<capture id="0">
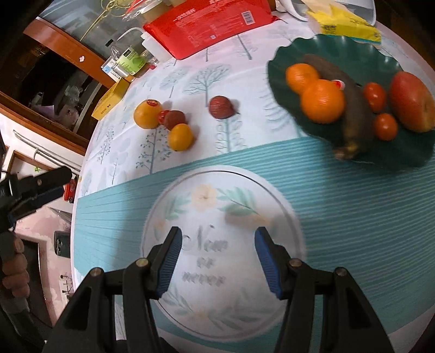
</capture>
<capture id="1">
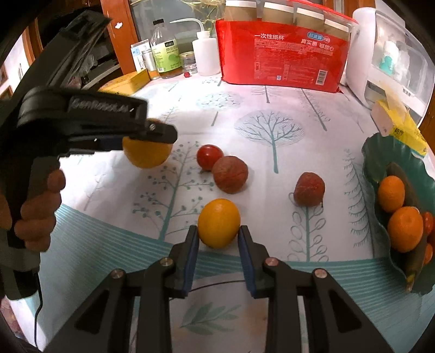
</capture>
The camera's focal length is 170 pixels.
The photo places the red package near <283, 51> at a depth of 0.215 meters.
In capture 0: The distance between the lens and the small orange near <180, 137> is 0.195 meters.
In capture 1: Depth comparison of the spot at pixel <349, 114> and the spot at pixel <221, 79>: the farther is the spot at pixel <221, 79>.
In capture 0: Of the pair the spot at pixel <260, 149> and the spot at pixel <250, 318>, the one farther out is the spot at pixel <260, 149>.
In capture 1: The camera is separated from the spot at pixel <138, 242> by 0.137 meters.
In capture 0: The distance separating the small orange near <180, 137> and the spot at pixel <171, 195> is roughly 0.074 meters.
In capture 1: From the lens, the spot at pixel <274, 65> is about 0.246 meters away.
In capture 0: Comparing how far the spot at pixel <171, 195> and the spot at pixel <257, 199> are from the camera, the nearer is the spot at pixel <257, 199>.
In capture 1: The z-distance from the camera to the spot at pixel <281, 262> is 0.076 meters.
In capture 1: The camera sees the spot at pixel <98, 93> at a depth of 0.060 meters.
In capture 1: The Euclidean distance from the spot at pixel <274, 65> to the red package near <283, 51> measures 0.037 meters.
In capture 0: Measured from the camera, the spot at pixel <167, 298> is 0.166 meters away.
